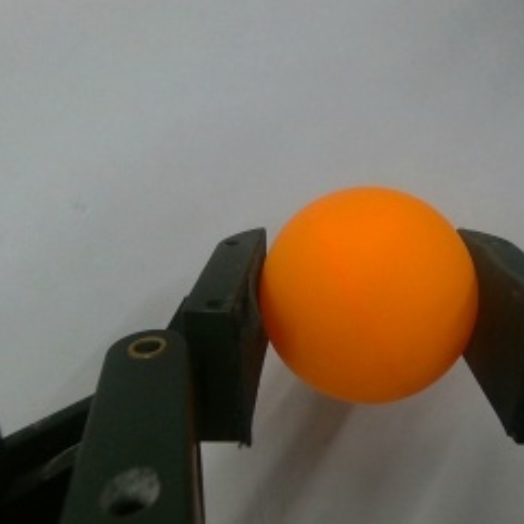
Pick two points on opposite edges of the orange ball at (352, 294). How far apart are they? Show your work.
True size ~ 4.0 cm
Endpoints: (260, 294), (477, 294)
Apparent size = 477 - 260 = 217 px
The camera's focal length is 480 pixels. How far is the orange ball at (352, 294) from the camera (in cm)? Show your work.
Depth = focal length * true size / apparent size = 480 * 4.0 / 217 = 8.8 cm
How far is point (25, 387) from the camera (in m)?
0.125
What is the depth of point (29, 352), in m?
0.130
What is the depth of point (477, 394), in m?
0.127
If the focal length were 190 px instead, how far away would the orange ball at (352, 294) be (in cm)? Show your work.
Depth = focal length * true size / apparent size = 190 * 4.0 / 217 = 3.5 cm
